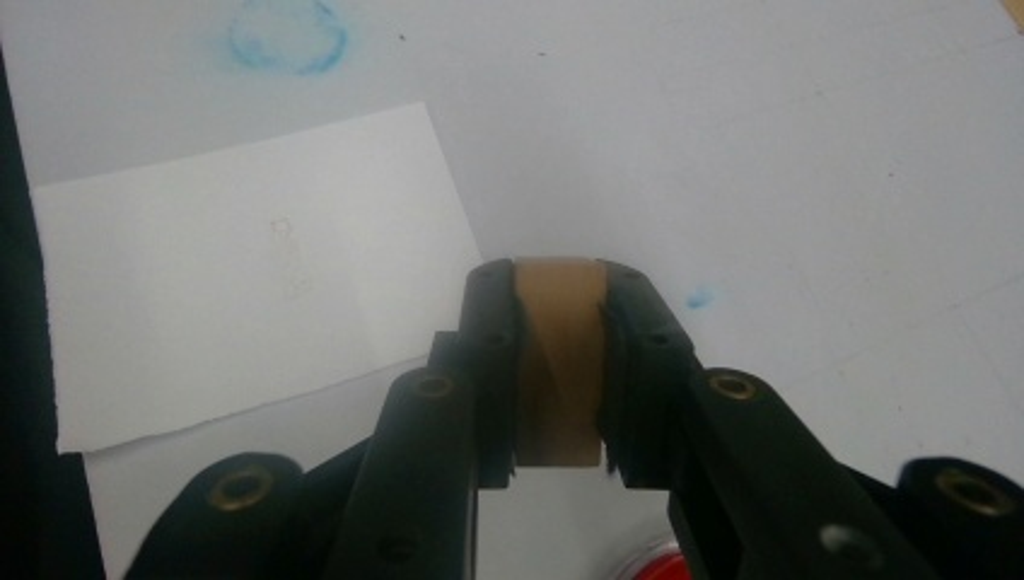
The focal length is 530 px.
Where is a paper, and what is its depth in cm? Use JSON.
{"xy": [262, 262], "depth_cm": 19.5}
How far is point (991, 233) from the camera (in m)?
0.253
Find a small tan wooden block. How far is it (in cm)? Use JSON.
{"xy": [559, 283], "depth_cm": 9.7}
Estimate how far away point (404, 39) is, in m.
0.234
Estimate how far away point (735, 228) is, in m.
0.232
